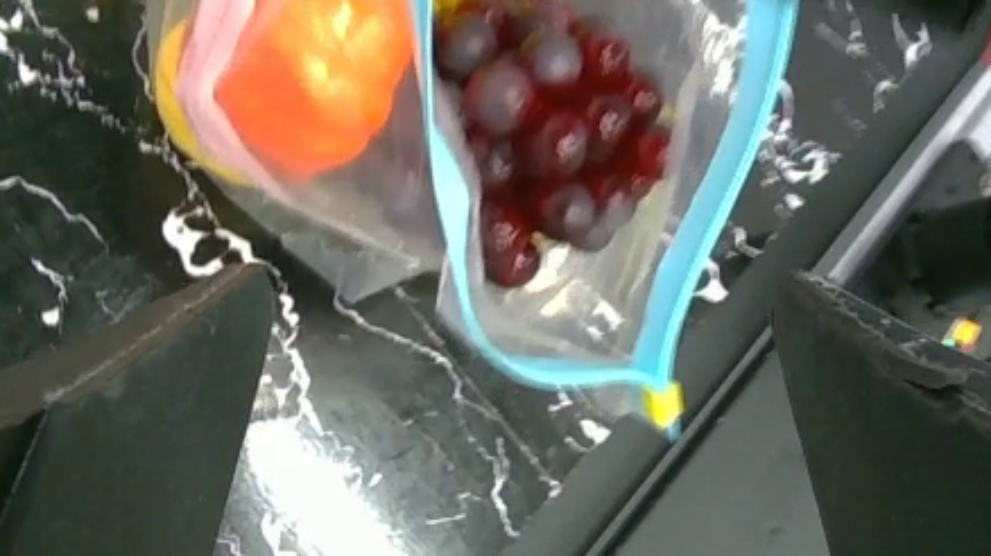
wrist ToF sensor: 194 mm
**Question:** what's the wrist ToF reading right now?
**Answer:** 194 mm

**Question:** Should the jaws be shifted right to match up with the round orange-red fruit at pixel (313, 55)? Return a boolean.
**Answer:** false

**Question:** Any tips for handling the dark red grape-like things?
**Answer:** Use a light grip and lift them by the bag so they don't get crushed.

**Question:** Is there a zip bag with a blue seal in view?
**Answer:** Yes, there's a clear bag with a light blue zip seal.

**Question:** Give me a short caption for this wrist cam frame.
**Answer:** Bagged produce on a black marbled surface

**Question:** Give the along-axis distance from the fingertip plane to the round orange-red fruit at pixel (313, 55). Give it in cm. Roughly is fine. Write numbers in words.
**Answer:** ten centimetres

